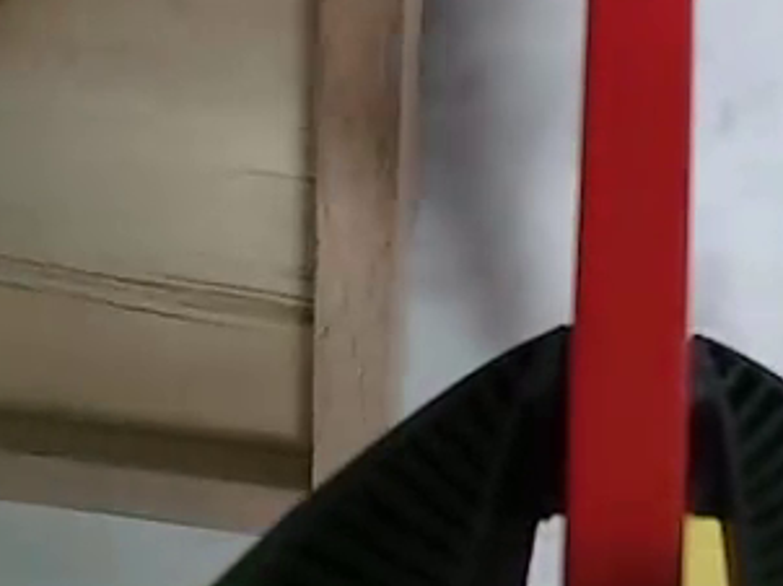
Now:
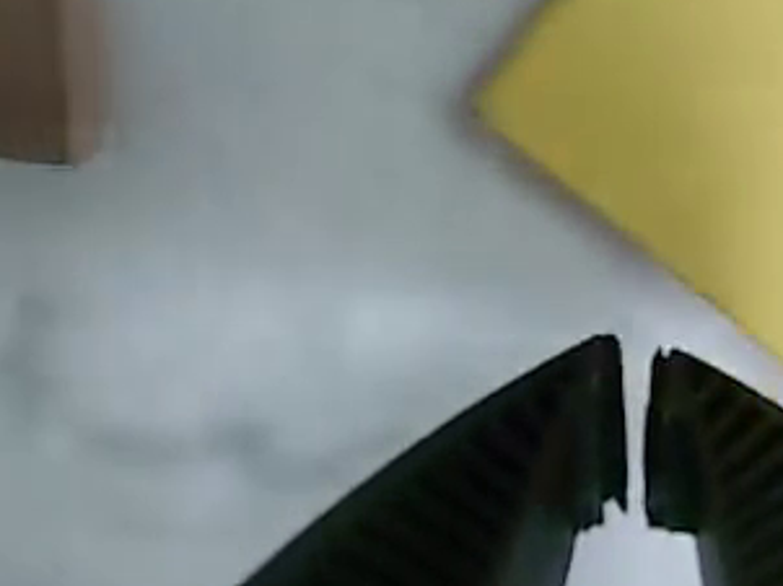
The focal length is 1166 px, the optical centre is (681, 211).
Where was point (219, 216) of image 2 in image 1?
hidden
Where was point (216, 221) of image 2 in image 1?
hidden
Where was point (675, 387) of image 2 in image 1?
on the gripper
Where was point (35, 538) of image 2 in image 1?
out of view
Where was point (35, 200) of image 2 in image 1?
hidden
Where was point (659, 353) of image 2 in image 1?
out of view
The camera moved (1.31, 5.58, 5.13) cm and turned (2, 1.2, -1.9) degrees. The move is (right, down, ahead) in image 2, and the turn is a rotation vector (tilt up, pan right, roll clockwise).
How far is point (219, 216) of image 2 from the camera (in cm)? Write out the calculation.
Same point in image 1: hidden, so can't triangulate
Estimated depth ≈ 12.3 cm
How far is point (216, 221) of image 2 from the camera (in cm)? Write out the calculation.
Same point in image 1: hidden, so can't triangulate
Estimated depth ≈ 12.3 cm
